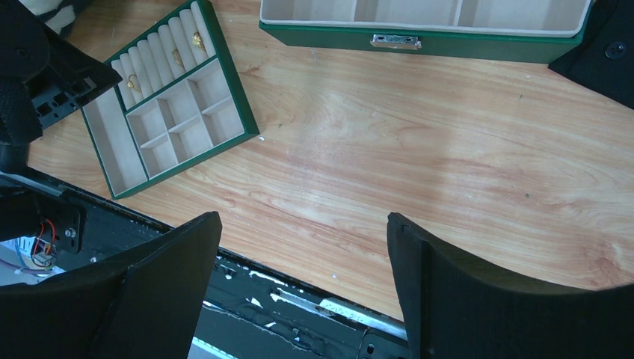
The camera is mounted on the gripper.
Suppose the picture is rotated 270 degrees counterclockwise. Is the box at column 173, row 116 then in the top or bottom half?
Top.
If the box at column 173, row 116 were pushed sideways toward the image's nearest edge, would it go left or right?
Left.
